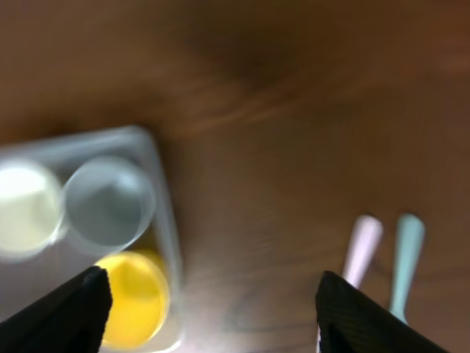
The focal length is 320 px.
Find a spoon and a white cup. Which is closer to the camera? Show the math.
Spoon: pixel (367, 229), depth ≈ 34.7 cm
White cup: pixel (108, 190), depth ≈ 30.0 cm
Comparison: 30.0 < 34.7
Closer to the camera: white cup
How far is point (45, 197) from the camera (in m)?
0.278
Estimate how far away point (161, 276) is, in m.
0.345
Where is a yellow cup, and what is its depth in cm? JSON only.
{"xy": [139, 288], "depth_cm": 33.0}
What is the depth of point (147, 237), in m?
0.357
